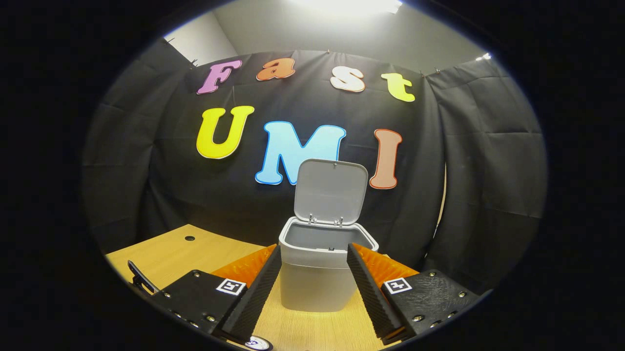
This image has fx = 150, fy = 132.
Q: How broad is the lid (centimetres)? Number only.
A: 19.9
